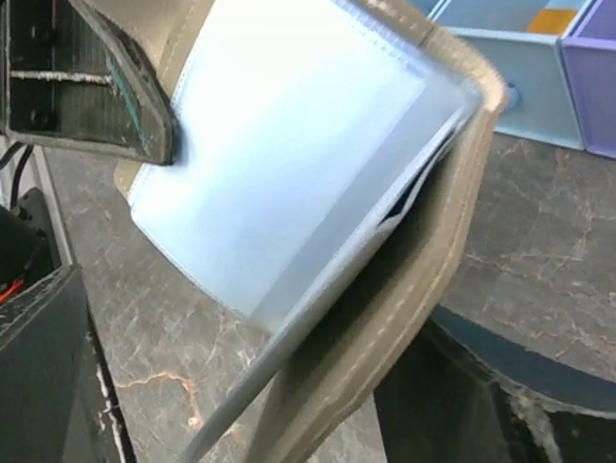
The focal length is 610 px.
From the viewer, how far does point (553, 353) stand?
28.0 cm

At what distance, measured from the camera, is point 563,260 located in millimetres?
300

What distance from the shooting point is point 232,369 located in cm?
35.5

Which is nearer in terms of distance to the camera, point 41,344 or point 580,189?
point 41,344

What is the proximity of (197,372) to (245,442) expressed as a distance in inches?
2.34

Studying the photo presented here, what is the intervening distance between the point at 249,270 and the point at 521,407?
11.1 centimetres

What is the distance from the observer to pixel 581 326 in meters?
0.281

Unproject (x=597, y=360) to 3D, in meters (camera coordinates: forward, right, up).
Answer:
(0.271, 0.119, -0.053)

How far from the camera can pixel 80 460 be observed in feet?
1.210

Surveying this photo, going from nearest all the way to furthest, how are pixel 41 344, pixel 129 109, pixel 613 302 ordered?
pixel 41 344 → pixel 129 109 → pixel 613 302

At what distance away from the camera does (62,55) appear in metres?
0.203

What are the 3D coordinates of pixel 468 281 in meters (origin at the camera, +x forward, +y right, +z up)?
(0.317, 0.079, -0.025)

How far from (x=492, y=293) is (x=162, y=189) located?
0.189m

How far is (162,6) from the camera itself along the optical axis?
0.172m

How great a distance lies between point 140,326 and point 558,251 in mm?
265

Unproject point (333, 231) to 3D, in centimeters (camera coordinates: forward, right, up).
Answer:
(16.0, 0.6, 0.0)

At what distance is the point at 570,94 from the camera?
0.294 m

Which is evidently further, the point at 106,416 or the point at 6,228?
the point at 6,228

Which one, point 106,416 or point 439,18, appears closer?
point 439,18

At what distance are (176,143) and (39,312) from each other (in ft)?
0.255

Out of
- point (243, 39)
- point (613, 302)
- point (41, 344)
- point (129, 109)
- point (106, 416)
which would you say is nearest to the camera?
point (41, 344)

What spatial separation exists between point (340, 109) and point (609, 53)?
0.544ft

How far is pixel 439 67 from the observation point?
0.139 m
